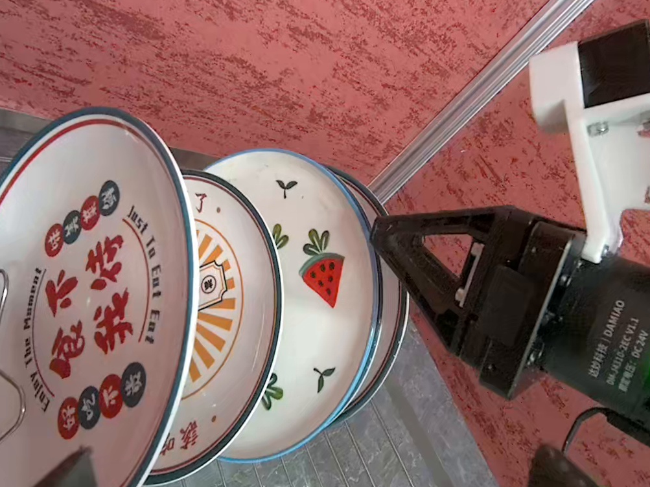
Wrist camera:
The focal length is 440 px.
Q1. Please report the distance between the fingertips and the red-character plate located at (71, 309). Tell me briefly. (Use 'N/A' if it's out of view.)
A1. Around 19.3 cm to the red-character plate located at (71, 309).

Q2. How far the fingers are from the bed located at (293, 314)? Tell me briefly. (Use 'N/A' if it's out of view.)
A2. N/A

